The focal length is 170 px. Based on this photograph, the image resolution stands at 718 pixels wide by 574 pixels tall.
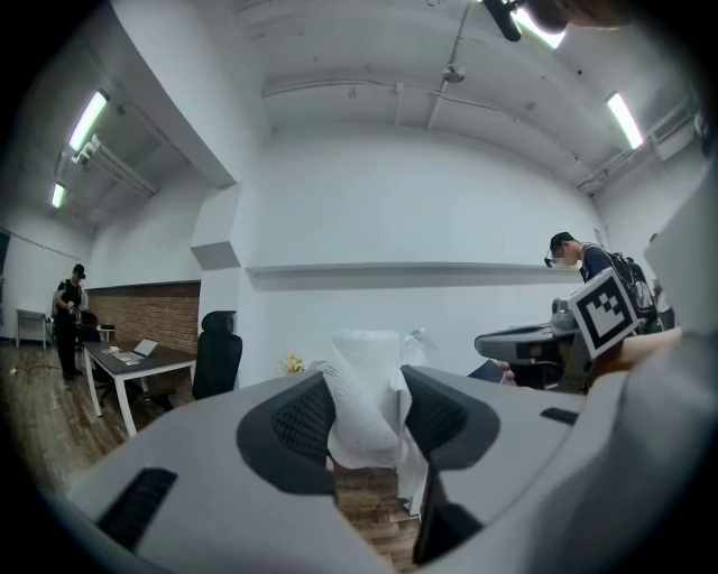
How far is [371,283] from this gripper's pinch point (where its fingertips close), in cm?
112.6

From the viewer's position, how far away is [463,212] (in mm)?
1159

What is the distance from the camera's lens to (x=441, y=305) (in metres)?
1.21

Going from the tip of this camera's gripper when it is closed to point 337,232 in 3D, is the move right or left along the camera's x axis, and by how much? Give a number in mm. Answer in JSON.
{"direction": "left", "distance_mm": 172}

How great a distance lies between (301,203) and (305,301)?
73.3 cm

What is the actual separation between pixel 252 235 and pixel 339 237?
0.66 meters

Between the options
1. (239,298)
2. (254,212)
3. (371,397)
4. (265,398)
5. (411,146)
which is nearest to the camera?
(265,398)

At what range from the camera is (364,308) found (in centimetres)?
120.0

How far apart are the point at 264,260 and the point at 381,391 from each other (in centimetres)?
122.5

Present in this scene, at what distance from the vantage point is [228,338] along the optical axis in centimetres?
83.3

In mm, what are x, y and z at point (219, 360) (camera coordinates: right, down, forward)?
(-838, 438, 781)

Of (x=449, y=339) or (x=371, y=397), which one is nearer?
(x=371, y=397)

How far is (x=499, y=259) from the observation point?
1.10 meters

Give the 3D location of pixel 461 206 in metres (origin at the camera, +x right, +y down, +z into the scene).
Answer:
(0.803, -0.639, 1.167)

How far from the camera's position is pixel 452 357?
114.7cm

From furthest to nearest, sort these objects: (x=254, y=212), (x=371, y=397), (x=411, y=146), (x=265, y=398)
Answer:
(x=411, y=146) → (x=254, y=212) → (x=371, y=397) → (x=265, y=398)

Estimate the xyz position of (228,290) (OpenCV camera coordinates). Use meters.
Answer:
(-0.934, 0.031, 1.014)

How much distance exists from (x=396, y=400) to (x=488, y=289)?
1.56 m

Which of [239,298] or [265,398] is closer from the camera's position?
[265,398]

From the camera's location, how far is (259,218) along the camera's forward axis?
3.730ft

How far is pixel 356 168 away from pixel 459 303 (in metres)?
1.36

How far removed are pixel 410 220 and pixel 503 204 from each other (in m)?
0.99

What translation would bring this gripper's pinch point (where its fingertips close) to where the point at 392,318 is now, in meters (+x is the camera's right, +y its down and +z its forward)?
(0.214, 0.181, 1.082)

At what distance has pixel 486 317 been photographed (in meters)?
1.20

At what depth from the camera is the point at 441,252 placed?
1.10m

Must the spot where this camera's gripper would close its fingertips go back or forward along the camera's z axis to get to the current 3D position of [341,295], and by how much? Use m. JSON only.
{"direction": "forward", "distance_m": 1.102}

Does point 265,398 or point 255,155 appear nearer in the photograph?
point 265,398
